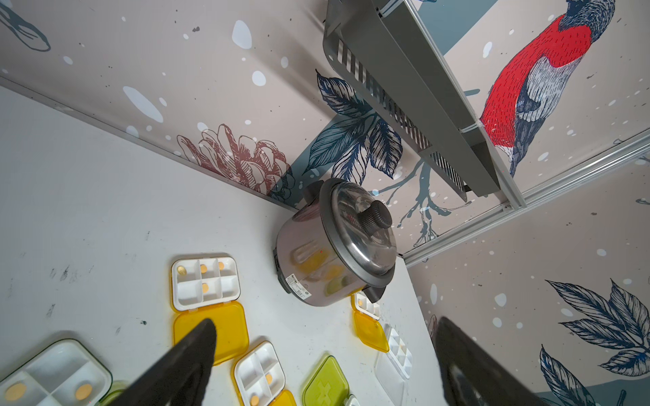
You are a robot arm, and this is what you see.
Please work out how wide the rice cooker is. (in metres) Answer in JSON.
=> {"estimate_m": 0.224}
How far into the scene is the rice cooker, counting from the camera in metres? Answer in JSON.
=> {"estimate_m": 0.348}
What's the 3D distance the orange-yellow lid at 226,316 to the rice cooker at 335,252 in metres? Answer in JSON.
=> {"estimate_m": 0.189}
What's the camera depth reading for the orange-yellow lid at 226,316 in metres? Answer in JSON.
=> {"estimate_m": 0.348}
